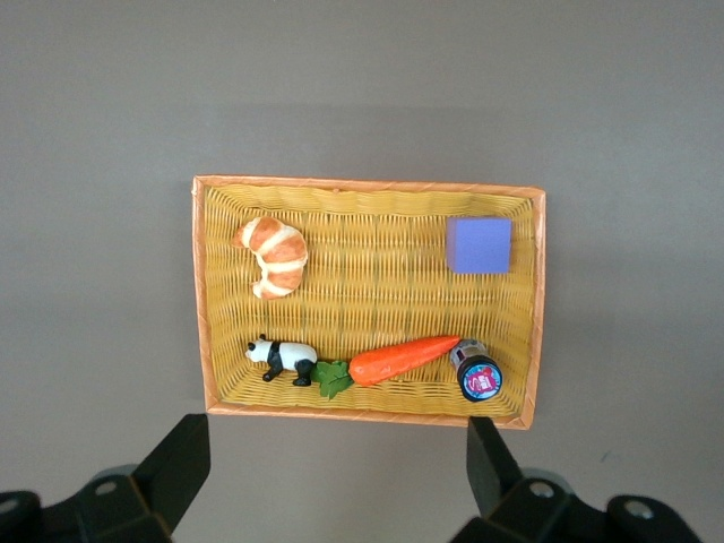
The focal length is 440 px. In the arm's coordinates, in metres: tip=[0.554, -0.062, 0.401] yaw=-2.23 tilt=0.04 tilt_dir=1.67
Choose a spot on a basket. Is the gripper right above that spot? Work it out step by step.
Basket: pixel (378, 287)
Where the gripper would land: (367, 288)
Error right in the picture ~ 0.014 m
Error up in the picture ~ 0.000 m
Picture right, in the arm's axes = (cos(yaw), sin(yaw)) = (cos(-2.23), sin(-2.23)) = (-0.612, -0.790)
Picture up, in the arm's axes = (-sin(yaw), cos(yaw)) = (0.790, -0.612)
Move = error right * picture right + error up * picture up = 0.014 * (-0.612, -0.790) + 0.000 * (0.790, -0.612) = (-0.009, -0.011) m
New position = tip + move = (0.554, -0.062) + (-0.009, -0.011) = (0.545, -0.073) m
Distance to move = sqrt((-0.009)**2 + (-0.011)**2) = 0.014 m
Lined up (within 0.02 m)? 0.014 < 0.02, so yes
